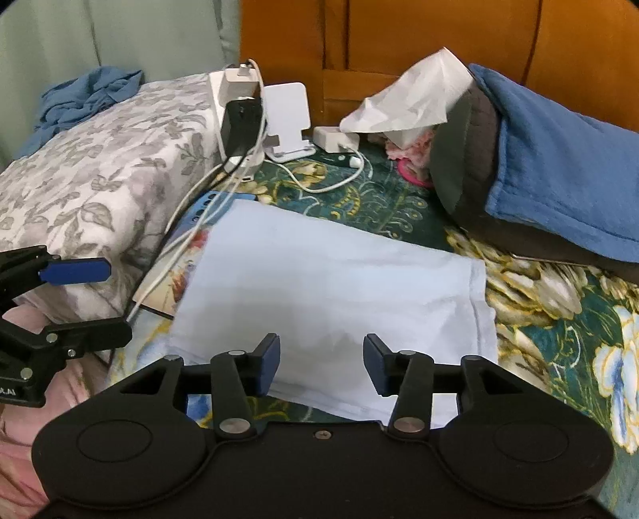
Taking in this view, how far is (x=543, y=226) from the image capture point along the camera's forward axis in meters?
0.21

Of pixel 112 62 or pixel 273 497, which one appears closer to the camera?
pixel 273 497

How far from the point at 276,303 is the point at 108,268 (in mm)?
141

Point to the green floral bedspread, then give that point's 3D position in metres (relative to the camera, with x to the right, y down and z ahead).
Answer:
[559,318], at (0.263, 0.059, 0.251)

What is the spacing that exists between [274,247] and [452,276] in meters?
0.16

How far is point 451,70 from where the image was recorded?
28.7 cm

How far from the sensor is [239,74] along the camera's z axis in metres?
0.32

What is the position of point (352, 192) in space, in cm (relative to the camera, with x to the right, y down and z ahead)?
(3.5, -8.9, 35.1)

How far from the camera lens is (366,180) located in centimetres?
37.2

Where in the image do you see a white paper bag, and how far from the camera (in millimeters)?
(411, 100), 326 millimeters

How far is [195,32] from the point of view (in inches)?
17.69

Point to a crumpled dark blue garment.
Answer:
(87, 96)

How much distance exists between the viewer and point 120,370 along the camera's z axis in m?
0.20

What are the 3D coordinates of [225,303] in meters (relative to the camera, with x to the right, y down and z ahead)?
(-0.077, 0.029, 0.224)

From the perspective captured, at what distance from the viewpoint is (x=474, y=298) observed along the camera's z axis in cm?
24.4

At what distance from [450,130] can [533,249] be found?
165 mm

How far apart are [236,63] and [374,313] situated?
0.60 m

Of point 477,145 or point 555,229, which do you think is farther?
point 477,145

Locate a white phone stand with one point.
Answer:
(288, 119)

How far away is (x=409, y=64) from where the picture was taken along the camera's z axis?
337mm

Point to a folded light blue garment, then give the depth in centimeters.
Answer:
(332, 291), 24.1 centimeters

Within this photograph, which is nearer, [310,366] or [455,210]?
[310,366]

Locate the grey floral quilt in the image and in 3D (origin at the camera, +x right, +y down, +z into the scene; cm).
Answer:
[99, 171], at (-26.9, -11.5, 27.1)
